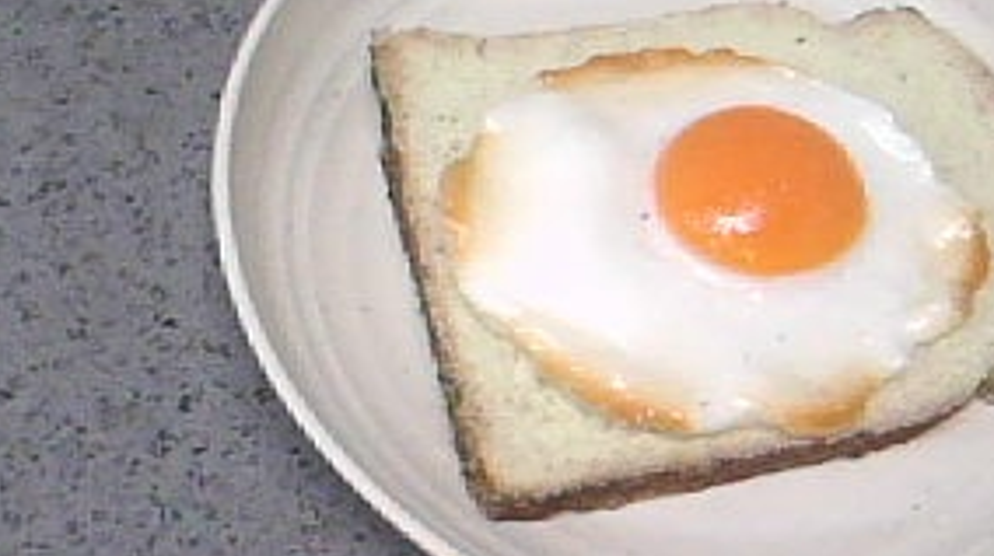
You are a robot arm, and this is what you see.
Tell me how far it is between the brown-crusted white-bread sandwich seen at [540, 449] and the fried egg seen at [712, 239]. Answer: I get 5.4 cm.
What depth does the camera see the fried egg at? Answer: About 32.6 cm.
Give your best guess for how wide the fried egg is. Answer: Around 8.9 cm across.
